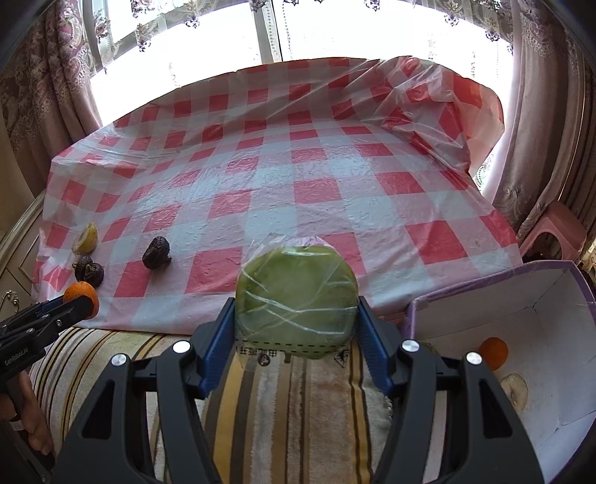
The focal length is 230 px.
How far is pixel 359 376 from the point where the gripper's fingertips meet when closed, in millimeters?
82

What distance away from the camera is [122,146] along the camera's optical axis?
46.9cm

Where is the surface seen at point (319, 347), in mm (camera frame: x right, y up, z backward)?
(10, -47, -98)

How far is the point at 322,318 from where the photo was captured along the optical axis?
0.101 meters

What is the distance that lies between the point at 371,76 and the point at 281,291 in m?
0.548

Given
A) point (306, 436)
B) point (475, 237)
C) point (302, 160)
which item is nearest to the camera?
point (306, 436)

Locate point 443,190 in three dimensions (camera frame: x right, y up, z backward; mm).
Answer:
(201, 75, -262)

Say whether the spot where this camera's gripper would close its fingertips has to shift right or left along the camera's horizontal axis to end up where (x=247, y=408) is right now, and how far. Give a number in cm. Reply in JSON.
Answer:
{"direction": "left", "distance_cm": 3.2}

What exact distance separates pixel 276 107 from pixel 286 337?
0.584 meters

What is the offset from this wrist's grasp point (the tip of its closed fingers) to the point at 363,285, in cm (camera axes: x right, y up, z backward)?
(5.4, 0.3, -5.5)

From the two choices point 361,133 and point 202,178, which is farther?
point 361,133

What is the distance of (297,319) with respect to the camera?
0.101 meters

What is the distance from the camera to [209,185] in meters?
0.344

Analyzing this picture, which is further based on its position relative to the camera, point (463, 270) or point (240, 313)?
point (463, 270)

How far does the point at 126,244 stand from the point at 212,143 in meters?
0.336

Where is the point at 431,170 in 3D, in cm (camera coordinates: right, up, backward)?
(20.7, 11.5, -29.8)

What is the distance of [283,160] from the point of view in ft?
1.192

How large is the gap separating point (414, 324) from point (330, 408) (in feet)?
0.276

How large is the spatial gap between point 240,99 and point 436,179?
1.751 feet

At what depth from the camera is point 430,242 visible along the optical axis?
0.672 ft

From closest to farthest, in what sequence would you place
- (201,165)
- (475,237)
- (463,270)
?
(463,270) < (475,237) < (201,165)

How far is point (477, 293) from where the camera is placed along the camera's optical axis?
171mm

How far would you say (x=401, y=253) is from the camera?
0.201 m

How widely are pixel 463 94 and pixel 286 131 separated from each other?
0.379 meters

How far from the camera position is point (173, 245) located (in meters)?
0.255

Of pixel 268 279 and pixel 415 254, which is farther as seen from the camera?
pixel 415 254

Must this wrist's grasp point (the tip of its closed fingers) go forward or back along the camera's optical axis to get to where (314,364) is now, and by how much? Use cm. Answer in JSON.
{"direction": "forward", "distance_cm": 2.2}
